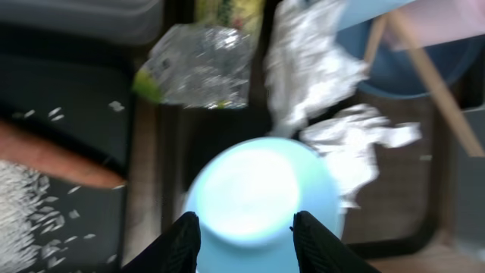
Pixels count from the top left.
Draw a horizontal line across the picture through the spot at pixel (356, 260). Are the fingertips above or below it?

above

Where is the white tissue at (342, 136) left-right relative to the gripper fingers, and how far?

8.0 cm to the right

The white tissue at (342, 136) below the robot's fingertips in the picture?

no

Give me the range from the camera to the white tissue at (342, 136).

19.8 cm

